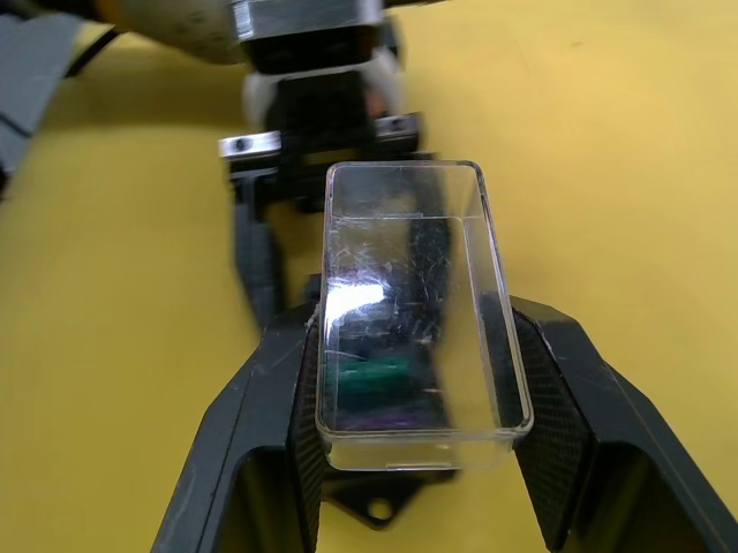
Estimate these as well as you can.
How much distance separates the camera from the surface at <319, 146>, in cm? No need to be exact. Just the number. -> 17
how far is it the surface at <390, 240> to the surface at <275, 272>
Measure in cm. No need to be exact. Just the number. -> 7
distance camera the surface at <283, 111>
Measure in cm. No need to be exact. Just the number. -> 17
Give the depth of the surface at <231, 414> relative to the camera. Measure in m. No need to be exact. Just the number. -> 0.06
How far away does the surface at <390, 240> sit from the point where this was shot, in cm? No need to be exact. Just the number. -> 10
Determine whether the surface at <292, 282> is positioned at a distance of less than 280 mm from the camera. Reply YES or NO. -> YES
